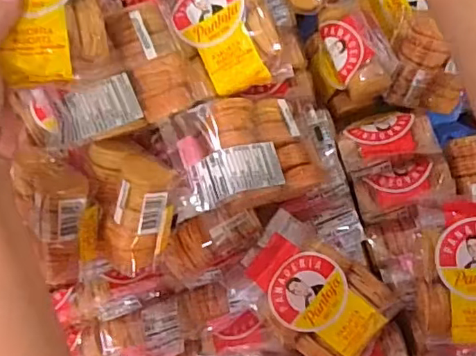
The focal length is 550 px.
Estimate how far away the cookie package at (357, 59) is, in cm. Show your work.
Endpoints: (326, 8), (374, 105)
True size ≈ 10.3 cm
Size in the image = √((374 − 326)² + (105 − 8)²) = 108 px
Distance from the camera = focal length × true size ÷ size in the image = 550 × 10.3 ÷ 108 = 52.5 cm
